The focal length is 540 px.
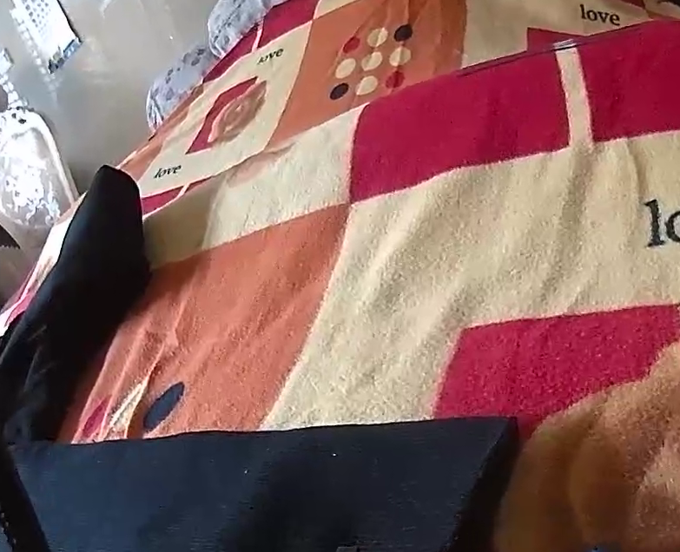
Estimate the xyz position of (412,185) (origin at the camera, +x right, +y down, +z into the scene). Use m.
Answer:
(0.037, -0.049, 0.282)

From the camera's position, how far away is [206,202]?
15.38 inches

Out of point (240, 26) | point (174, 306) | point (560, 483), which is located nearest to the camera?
point (560, 483)

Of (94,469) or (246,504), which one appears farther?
(94,469)

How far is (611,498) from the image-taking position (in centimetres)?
11.3

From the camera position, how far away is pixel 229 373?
0.266 meters

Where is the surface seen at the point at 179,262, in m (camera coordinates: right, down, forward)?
(-0.116, -0.015, 0.377)

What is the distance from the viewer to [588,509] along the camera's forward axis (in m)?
0.114

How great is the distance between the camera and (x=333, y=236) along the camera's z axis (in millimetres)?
298

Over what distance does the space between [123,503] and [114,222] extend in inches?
10.04

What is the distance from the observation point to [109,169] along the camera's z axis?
1.379 ft

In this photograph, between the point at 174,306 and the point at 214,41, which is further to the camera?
the point at 214,41

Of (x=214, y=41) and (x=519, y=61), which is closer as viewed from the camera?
(x=519, y=61)

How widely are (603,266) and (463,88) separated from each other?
151mm

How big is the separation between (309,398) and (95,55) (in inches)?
68.91

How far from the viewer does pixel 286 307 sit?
0.930ft

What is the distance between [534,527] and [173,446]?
154 mm

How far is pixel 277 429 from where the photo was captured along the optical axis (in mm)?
210

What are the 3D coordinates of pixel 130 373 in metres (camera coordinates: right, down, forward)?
(-0.138, 0.054, 0.329)

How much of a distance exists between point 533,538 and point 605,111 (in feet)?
0.684

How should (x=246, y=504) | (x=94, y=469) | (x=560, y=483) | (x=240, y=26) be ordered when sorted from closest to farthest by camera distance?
(x=560, y=483) < (x=246, y=504) < (x=94, y=469) < (x=240, y=26)

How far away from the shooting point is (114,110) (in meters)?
1.630

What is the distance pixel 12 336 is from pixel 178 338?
0.190m
